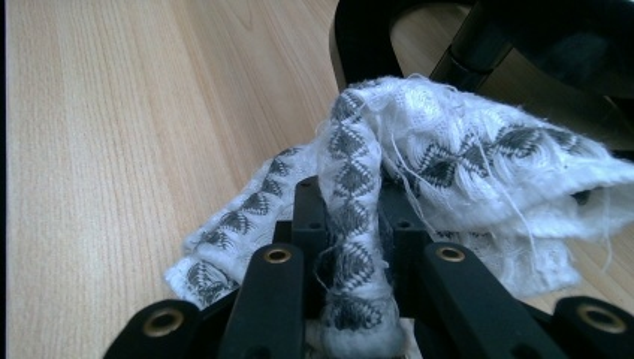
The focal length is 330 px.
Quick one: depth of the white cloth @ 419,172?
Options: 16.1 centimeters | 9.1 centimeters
9.1 centimeters
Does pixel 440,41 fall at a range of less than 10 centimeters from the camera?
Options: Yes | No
No
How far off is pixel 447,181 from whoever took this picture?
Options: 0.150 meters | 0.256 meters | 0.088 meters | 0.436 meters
0.088 meters
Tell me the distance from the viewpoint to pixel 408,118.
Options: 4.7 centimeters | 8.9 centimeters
8.9 centimeters
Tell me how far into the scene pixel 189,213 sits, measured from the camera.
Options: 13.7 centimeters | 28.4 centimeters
13.7 centimeters
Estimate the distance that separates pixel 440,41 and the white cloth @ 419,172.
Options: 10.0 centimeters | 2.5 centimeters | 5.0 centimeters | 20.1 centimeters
20.1 centimeters
